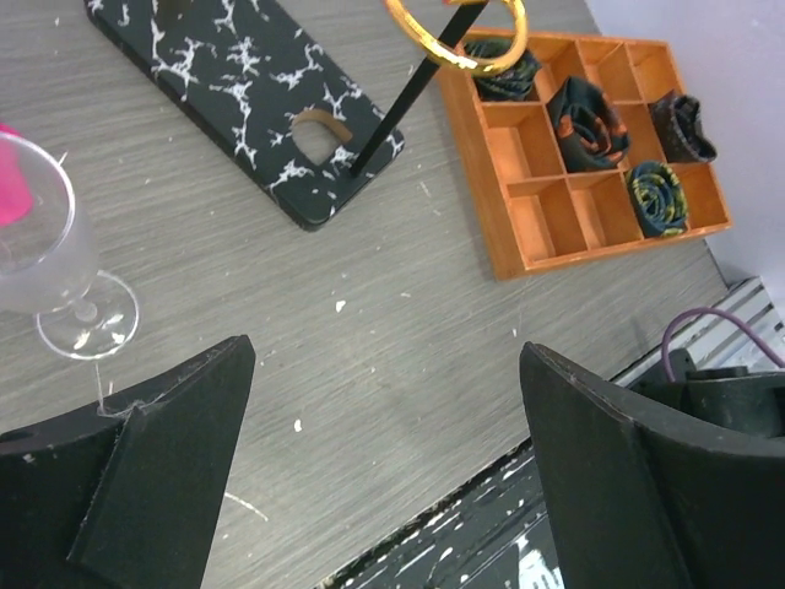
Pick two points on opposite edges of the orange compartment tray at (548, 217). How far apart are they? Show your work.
Physical span ≈ 26.3 cm
Opposite edges: (550, 33), (615, 254)
Span in pixels = √((615 - 550)² + (254 - 33)²) = 230 px
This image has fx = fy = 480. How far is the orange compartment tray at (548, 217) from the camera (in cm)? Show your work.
Depth = focal length × physical span / span in pixels = 480 × 26.3 / 230 = 54.9 cm
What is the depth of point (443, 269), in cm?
47.1
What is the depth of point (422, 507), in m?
0.410
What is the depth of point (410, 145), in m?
0.488
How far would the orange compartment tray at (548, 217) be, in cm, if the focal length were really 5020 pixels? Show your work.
Depth = focal length × physical span / span in pixels = 5020 × 26.3 / 230 = 574.0 cm
